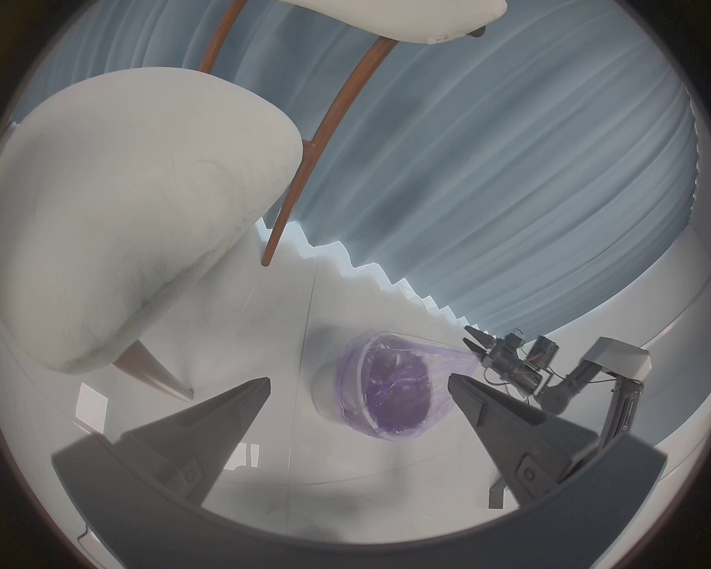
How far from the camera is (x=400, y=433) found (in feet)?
0.992

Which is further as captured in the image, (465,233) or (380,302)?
(380,302)

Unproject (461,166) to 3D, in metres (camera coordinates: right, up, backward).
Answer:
(0.296, 0.328, -0.438)

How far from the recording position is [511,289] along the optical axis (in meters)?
0.933

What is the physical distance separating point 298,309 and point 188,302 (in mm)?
314

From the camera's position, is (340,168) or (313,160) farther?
(340,168)

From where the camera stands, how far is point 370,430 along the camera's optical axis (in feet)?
0.968

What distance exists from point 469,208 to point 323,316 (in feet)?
2.119

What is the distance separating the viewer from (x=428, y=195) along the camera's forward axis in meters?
0.524

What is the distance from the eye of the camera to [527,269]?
0.805 meters

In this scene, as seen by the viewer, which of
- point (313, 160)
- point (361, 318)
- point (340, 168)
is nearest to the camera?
point (313, 160)

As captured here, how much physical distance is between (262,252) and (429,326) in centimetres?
87.5

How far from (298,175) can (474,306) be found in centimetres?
120.5

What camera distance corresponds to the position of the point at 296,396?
0.450 meters

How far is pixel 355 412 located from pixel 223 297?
1.423 ft

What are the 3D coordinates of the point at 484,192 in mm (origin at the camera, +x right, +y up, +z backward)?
(452, 324, -555)

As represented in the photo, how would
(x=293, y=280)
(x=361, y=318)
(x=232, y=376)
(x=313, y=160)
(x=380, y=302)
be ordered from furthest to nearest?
(x=380, y=302) > (x=361, y=318) > (x=293, y=280) > (x=232, y=376) > (x=313, y=160)

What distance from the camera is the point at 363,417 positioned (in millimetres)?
292

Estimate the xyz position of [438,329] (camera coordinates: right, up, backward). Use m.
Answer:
(0.473, -0.253, -1.028)

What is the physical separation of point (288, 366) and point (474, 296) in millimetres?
1055

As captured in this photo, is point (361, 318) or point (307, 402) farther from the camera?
point (361, 318)

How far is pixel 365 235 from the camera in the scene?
28.50 inches

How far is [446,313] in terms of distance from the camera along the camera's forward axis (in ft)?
3.872
